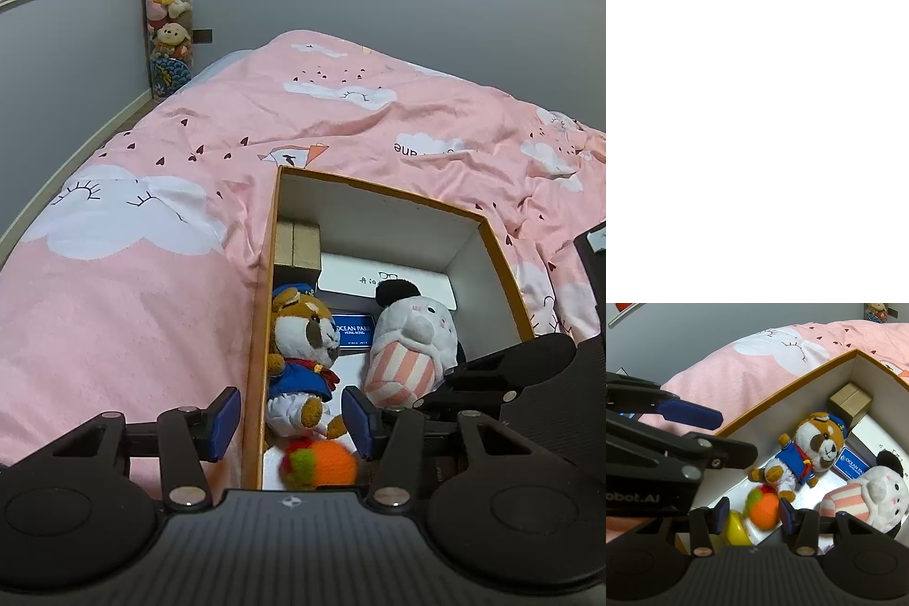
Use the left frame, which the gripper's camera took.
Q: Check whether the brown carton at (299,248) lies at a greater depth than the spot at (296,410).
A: Yes.
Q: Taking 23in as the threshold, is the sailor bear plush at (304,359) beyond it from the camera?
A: No.
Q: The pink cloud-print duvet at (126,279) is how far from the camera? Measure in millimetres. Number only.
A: 212
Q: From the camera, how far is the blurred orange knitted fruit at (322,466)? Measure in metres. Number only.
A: 0.220
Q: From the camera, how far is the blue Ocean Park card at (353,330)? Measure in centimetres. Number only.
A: 32.7
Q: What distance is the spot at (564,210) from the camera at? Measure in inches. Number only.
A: 19.6
